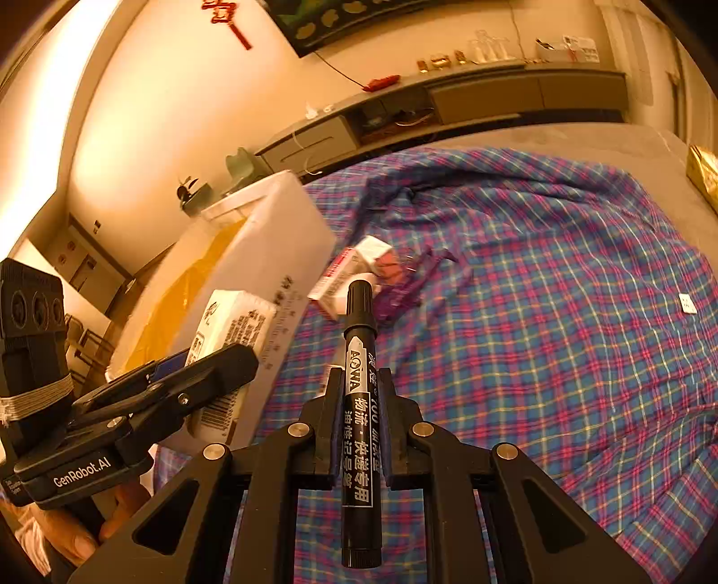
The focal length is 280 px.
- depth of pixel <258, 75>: 1274 mm.
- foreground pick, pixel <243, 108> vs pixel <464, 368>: Pixel <464, 368>.
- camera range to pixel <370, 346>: 118 mm.
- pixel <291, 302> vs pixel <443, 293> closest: Pixel <443, 293>.
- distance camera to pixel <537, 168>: 226 mm.
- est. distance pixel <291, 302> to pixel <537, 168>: 305 mm.
